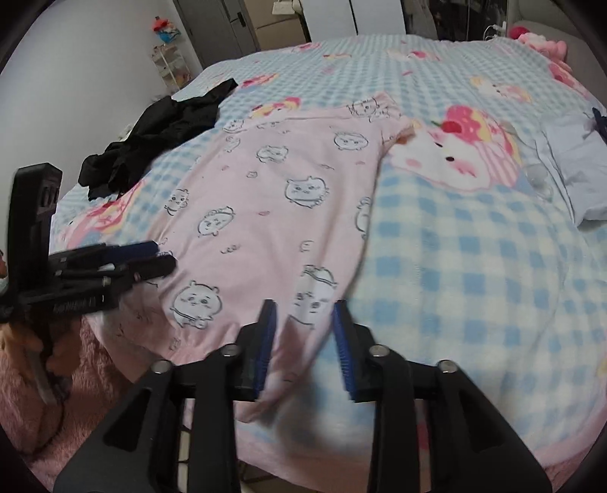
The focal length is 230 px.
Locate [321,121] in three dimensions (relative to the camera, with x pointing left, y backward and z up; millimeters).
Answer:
(-27, -282, 169)

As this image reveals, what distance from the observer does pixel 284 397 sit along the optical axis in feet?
0.377

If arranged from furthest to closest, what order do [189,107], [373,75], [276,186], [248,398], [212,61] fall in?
[212,61], [189,107], [373,75], [276,186], [248,398]

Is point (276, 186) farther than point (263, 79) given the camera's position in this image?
No

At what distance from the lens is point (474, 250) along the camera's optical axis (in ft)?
0.405

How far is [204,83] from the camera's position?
2.853 feet

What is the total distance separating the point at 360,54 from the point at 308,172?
70.9cm

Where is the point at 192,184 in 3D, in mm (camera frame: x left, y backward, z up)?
(142, -274, 82)

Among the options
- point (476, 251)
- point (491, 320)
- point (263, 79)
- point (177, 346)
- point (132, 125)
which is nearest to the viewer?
point (491, 320)

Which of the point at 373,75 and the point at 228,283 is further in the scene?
the point at 373,75

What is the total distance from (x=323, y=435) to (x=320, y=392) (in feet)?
0.089

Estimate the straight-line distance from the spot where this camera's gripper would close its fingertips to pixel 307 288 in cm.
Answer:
2.2

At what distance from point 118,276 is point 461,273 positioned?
0.233 metres

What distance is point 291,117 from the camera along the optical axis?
1.017 feet

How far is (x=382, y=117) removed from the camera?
26.0cm

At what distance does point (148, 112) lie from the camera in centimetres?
43.8

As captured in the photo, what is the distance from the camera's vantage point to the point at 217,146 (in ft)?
1.050

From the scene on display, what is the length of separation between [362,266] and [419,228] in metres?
0.050

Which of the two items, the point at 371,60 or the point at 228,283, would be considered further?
the point at 371,60

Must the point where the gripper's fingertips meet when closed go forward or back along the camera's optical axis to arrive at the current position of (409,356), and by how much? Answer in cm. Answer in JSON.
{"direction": "back", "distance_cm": 2.2}

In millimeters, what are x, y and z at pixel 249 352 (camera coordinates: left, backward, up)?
(20, -81, -40)

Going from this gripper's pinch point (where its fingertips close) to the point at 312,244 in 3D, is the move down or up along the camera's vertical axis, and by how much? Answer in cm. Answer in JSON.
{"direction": "up", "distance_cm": 3.8}

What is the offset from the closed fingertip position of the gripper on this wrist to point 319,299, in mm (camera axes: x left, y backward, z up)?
(-10, -12, 5)

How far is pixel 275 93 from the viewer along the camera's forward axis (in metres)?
0.448

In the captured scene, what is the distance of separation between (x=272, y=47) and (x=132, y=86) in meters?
1.468

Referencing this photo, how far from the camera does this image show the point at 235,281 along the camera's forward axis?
16.8 centimetres

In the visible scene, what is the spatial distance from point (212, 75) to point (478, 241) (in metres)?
1.384
